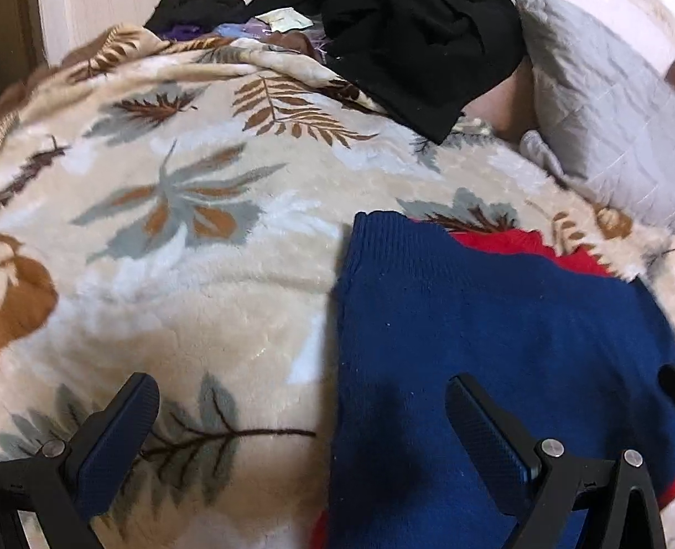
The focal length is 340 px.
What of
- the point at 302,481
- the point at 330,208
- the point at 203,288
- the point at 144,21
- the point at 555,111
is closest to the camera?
the point at 302,481

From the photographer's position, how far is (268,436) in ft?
0.45

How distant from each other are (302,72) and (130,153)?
8.91 inches

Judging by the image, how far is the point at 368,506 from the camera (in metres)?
0.11

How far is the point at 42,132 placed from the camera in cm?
25.2

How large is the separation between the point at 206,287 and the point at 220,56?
36.7cm

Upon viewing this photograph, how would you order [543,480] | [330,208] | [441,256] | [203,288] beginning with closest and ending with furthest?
[543,480], [203,288], [441,256], [330,208]

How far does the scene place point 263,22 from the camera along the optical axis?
18.57 inches

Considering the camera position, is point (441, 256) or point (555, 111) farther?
point (555, 111)

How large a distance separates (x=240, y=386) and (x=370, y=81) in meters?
0.40

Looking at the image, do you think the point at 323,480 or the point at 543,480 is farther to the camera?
the point at 323,480

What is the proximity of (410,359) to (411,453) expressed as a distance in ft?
0.15

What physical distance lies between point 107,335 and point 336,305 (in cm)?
13.0

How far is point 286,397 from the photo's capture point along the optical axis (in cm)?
15.2

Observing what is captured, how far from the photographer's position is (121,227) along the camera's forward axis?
0.653 ft

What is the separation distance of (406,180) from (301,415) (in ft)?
0.79

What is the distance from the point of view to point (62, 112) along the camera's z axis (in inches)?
10.97

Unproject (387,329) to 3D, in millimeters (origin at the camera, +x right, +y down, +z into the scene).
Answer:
(25, 27, 164)

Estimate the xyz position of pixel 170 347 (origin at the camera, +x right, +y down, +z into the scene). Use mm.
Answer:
(-83, 36, 152)

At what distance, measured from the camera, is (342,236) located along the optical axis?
0.23 metres

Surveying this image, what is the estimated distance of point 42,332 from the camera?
134 millimetres

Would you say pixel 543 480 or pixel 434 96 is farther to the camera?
pixel 434 96

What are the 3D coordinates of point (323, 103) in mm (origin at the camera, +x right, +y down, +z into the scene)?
(-12, -202, 367)
